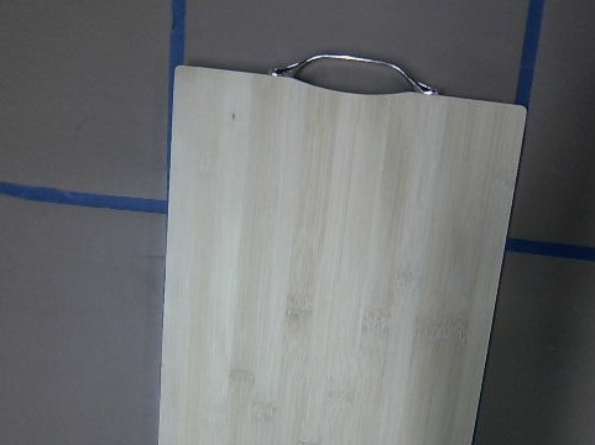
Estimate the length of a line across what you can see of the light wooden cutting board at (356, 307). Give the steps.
Physical size ≈ 24.2 cm
Endpoints: (166, 283), (490, 324)
Size in pixels = √((490 - 166)² + (324 - 283)²) = 327 px
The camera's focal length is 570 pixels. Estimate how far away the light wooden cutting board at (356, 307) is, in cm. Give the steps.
Distance from the camera = focal length · physical size / size in pixels = 570 · 24.2 / 327 = 42.2 cm
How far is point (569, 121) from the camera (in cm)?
39.4
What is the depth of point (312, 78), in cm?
39.6
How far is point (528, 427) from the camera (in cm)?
44.1
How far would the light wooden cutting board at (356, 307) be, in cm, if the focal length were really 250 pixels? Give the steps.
Distance from the camera = focal length · physical size / size in pixels = 250 · 24.2 / 327 = 18.5 cm
